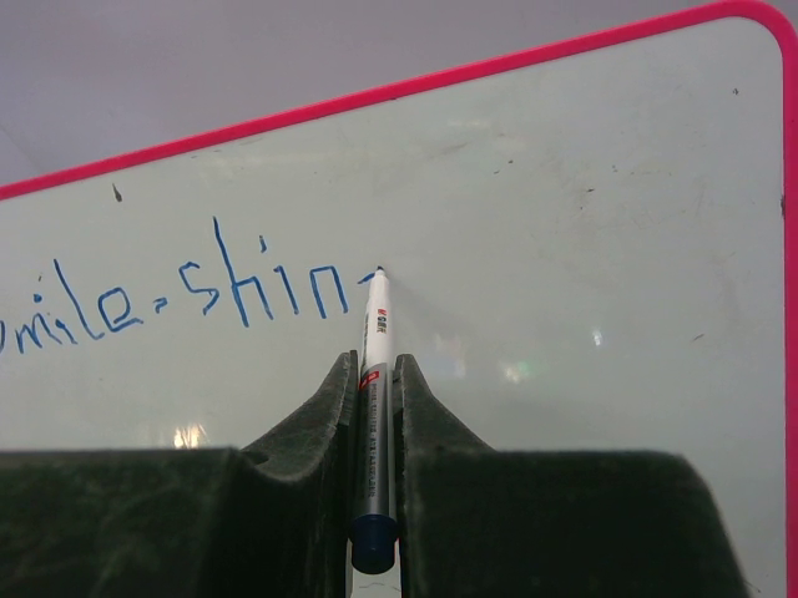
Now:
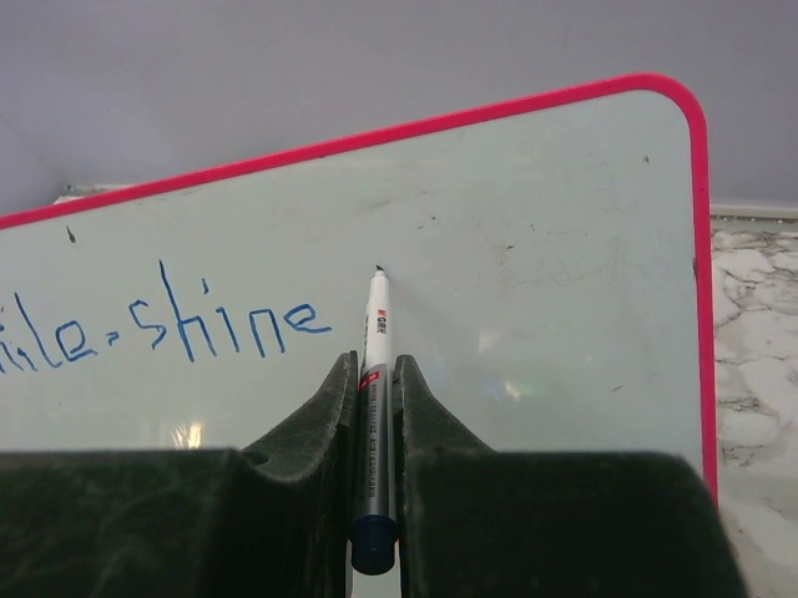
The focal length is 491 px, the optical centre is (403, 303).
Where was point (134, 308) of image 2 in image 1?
[184, 271]
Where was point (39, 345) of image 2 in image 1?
[79, 316]
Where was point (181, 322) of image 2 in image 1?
[235, 284]
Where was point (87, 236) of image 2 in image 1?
[136, 193]
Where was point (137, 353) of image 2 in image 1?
[187, 320]
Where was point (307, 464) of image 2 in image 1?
on the gripper
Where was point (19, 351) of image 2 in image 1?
[57, 323]
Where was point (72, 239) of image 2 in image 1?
[119, 198]
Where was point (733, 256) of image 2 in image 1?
hidden
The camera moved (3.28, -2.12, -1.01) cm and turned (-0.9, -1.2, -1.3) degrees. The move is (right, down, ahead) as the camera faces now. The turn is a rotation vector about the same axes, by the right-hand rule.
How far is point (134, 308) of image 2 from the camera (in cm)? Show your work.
Same point in image 1: (184, 271)
Lens distortion: small
Corrected for the turn = (184, 271) rotated by (0.9, 1.2, 1.3) degrees = (197, 259)
Parallax in x = 197 − 134 = 63 px
Pixels from centre = 197 − 403 = -206 px
Depth = (focal length × move right − pixels from centre × move ahead) / parallax = (491 × 3.28 − (-206) × (-1.01)) / 63 = (1610.48 − 208.06) / 63 = 1402.42 / 63 = 22.3 cm
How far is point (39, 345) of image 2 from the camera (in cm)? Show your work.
Same point in image 1: (79, 316)
Lens distortion: small
Corrected for the turn = (79, 316) rotated by (0.9, 1.2, 1.3) degrees = (93, 301)
Parallax in x = 93 − 39 = 54 px
Pixels from centre = 93 − 403 = -310 px
Depth = (focal length × move right − pixels from centre × move ahead) / parallax = (491 × 3.28 − (-310) × (-1.01)) / 54 = (1610.48 − 313.1) / 54 = 1297.38 / 54 = 24.0 cm
